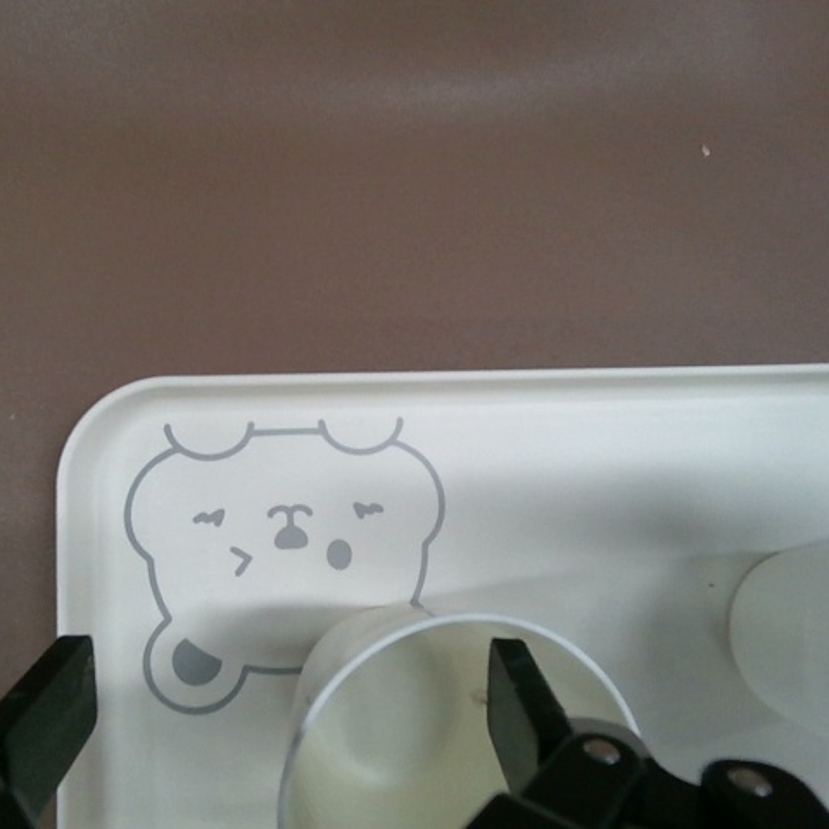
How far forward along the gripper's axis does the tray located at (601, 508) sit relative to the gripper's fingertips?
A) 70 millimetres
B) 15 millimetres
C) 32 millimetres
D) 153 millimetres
A
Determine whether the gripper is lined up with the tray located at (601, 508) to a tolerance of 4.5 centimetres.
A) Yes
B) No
B
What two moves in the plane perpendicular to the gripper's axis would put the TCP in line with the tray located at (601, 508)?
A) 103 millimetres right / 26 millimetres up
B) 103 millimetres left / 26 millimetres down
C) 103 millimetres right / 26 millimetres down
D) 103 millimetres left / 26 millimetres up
A
